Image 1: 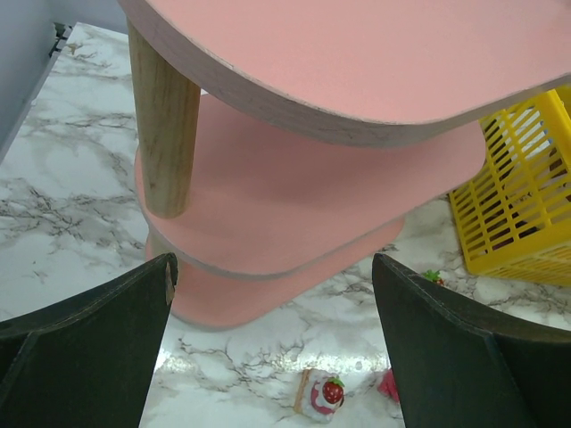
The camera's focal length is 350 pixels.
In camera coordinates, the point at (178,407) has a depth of 36.3 cm.
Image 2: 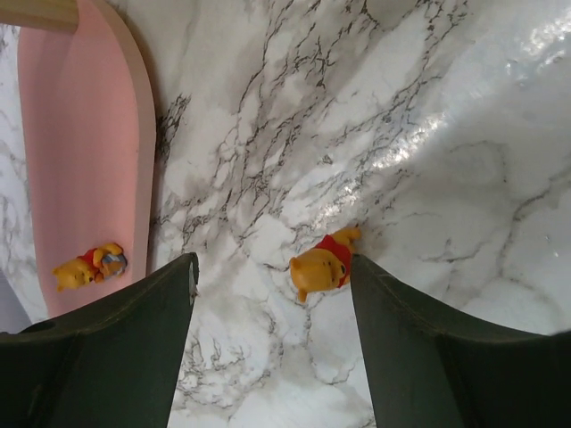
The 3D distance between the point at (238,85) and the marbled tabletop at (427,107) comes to 12.0 cm.
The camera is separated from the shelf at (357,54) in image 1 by 12.2 cm.
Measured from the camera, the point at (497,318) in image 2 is 17.8 cm away.
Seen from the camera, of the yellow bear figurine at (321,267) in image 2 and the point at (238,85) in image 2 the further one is the point at (238,85) in image 2.
